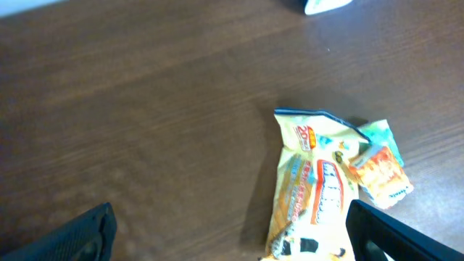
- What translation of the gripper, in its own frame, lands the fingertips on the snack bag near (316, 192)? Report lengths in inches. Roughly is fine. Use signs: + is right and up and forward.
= (4, -5, 6)
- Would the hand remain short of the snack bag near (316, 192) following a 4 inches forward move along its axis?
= yes
